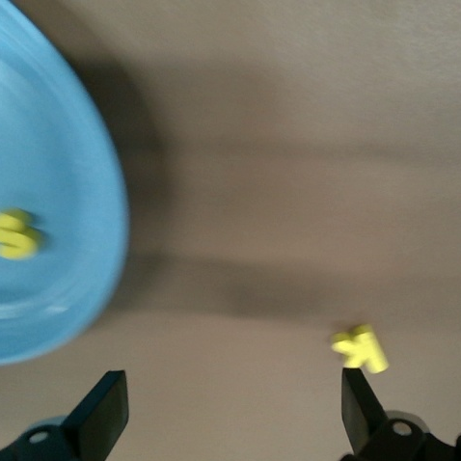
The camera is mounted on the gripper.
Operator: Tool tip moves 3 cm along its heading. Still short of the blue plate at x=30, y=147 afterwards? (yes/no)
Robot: no
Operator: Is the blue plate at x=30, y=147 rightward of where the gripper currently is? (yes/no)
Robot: no
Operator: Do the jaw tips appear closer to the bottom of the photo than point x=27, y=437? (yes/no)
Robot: no
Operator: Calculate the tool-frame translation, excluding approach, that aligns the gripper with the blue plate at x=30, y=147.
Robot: 9.6 cm left and 10.2 cm up
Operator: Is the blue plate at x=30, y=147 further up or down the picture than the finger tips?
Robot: up
